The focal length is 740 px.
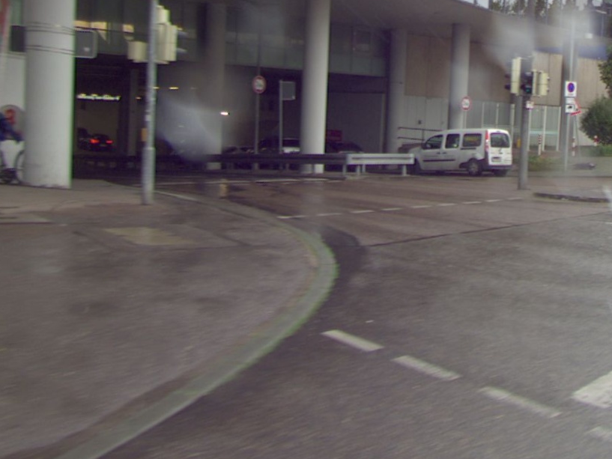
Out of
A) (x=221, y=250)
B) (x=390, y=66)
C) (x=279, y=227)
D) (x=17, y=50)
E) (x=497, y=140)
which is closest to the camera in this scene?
(x=221, y=250)

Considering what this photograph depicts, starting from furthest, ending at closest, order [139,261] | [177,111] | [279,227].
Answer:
[177,111] → [279,227] → [139,261]

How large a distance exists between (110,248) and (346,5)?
73.7 feet

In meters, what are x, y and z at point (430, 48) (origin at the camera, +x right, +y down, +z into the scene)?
(6.34, -8.86, 36.86)

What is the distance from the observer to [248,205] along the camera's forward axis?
1302 centimetres

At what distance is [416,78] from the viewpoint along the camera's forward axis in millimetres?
36682

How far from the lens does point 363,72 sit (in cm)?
3495

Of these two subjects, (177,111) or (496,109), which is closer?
(496,109)

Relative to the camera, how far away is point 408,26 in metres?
34.5

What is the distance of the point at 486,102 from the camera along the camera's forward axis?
39622 mm

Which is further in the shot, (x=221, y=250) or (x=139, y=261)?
(x=221, y=250)

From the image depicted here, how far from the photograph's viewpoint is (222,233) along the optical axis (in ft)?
29.9

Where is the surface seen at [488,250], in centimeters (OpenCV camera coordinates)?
(209, 24, 837)

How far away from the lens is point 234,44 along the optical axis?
31.3 metres

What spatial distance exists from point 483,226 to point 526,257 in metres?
2.47

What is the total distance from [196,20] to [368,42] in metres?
8.64

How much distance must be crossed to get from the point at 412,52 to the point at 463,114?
245 inches

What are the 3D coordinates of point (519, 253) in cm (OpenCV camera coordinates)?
(240, 27, 822)

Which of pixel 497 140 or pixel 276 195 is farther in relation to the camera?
pixel 497 140

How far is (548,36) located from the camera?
34890 mm

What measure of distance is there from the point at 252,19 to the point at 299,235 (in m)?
24.1

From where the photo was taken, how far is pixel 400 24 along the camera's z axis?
33612mm

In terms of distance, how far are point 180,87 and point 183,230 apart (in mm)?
43494
